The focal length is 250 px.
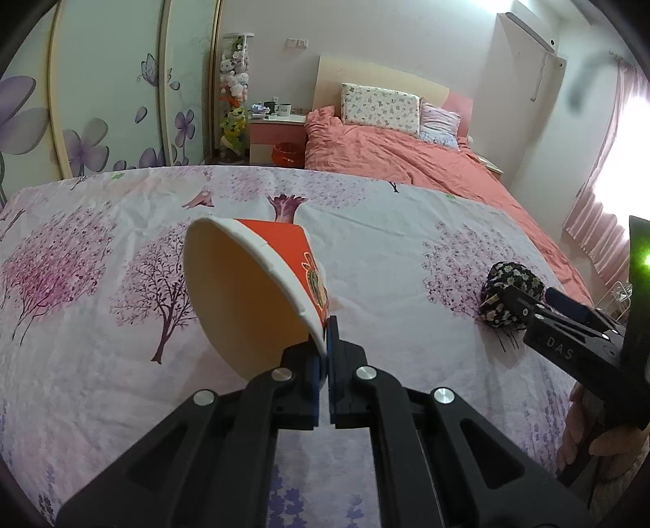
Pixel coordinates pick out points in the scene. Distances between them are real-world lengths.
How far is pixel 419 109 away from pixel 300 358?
88.86 inches

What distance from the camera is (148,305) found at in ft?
0.50

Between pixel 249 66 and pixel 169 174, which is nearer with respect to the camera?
pixel 169 174

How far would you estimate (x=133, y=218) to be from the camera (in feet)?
0.71

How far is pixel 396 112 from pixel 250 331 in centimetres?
203.7

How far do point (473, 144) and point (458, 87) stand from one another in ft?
2.17

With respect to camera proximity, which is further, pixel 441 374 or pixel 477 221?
pixel 477 221

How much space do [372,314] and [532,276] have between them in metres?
0.16

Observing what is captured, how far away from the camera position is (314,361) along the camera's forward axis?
0.08 m

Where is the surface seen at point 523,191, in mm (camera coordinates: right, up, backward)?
(2417, 906, -2225)

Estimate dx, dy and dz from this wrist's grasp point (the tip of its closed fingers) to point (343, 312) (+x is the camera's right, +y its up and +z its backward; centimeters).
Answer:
(1.4, 0.1, -5.2)

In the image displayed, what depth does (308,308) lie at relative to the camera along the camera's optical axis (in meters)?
0.09

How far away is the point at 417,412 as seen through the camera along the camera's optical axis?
0.199ft

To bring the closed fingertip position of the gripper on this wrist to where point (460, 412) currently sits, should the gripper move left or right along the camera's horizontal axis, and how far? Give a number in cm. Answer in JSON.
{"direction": "right", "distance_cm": 3.7}

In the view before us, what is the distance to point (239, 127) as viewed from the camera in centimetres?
166.3

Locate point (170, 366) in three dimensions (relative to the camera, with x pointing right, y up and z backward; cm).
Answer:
(-9.8, -6.4, -12.7)

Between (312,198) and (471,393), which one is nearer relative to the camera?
(471,393)

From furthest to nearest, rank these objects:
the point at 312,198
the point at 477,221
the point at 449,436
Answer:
the point at 477,221
the point at 312,198
the point at 449,436

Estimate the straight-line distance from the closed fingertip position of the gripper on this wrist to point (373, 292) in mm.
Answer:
82

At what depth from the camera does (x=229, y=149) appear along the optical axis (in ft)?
5.92

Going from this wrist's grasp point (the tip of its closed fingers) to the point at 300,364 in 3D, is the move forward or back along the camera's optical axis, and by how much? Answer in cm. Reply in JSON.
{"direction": "back", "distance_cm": 4.9}

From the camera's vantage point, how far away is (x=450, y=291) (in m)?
0.22

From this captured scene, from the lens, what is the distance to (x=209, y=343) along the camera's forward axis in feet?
0.48

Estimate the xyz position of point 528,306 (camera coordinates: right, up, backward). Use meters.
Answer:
(0.173, -0.034, -0.158)

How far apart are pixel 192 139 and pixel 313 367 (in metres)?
1.96

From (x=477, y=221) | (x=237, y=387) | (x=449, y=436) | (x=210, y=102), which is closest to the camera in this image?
(x=449, y=436)

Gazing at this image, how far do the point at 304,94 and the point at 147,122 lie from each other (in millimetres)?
1304
